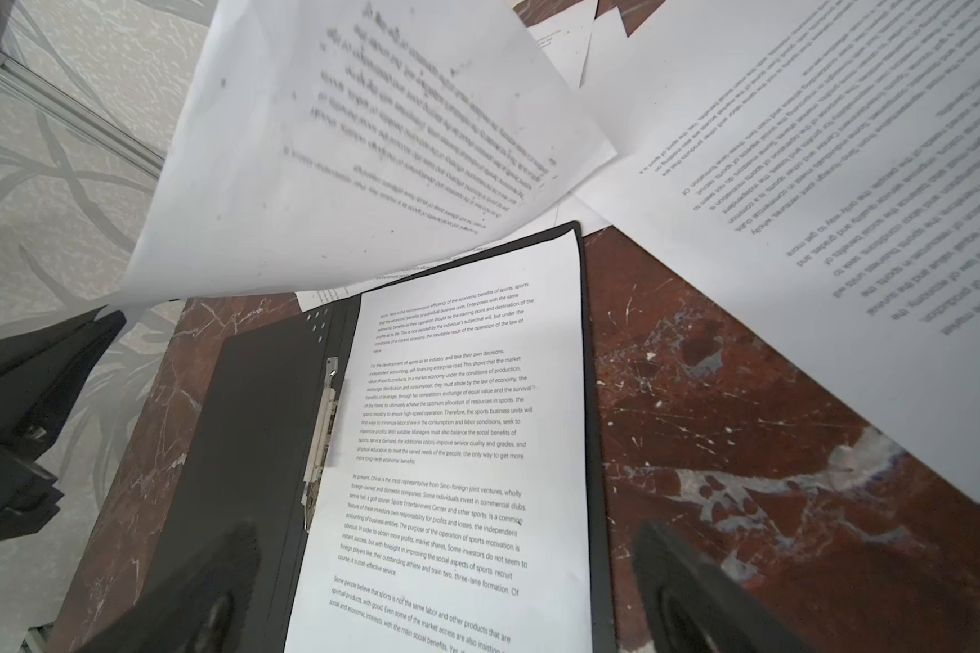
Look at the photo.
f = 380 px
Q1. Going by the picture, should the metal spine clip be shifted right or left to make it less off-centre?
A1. right

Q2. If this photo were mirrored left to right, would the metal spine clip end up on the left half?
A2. no

